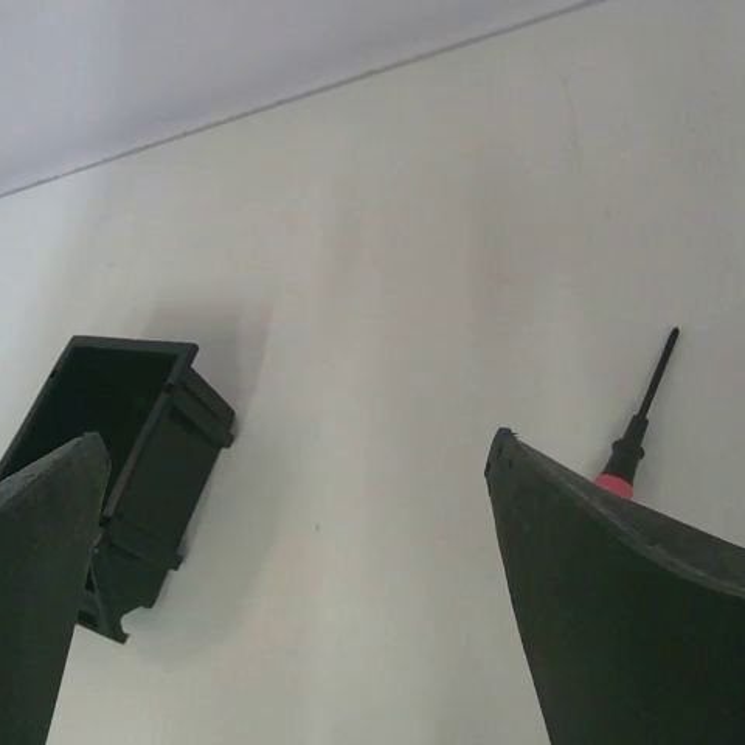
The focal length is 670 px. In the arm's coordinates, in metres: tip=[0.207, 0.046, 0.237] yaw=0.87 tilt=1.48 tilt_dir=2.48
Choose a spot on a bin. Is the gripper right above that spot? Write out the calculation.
Bin: at (176, 450)
Where the gripper would land: (496, 644)
Gap right in the image ≈ -0.169 m
Gap up in the image ≈ 0.122 m
Image right, in the arm's axes = (cos(yaw), sin(yaw)) = (cos(0.87), sin(0.87)) = (0.645, 0.764)
Image up, in the arm's axes = (-sin(yaw), cos(yaw)) = (-0.764, 0.645)
Move = gap right * image right + gap up * image up = -0.169 * (0.645, 0.764) + 0.122 * (-0.764, 0.645) = (-0.202, -0.050) m
Target = tip + move = (0.207, 0.046) + (-0.202, -0.050) = (0.005, -0.004) m
Length of the move = sqrt((-0.202)^2 + (-0.050)^2) = 0.208 m
Lined up (within 0.02 m)? 0.208 >= 0.02, so no
